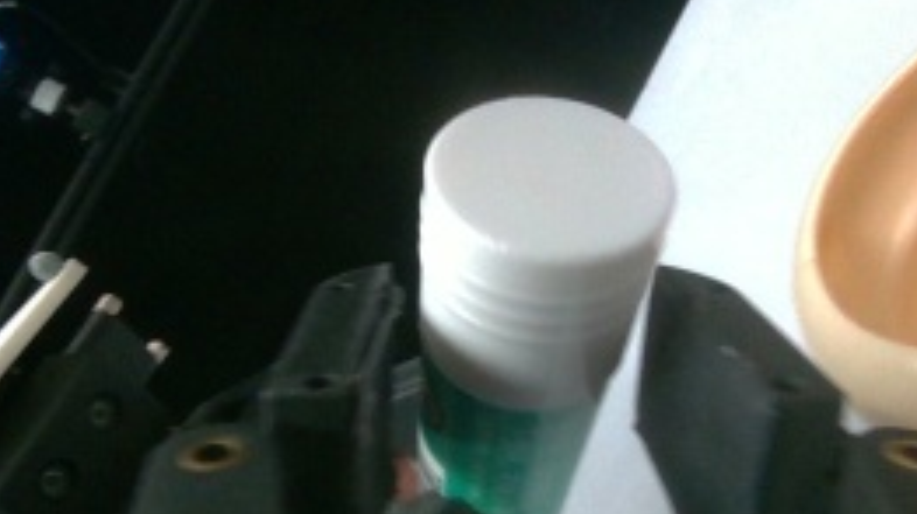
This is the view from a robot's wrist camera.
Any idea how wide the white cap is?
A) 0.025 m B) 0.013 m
A
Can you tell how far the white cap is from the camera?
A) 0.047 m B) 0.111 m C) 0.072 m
C
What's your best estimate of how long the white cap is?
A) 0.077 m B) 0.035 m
B
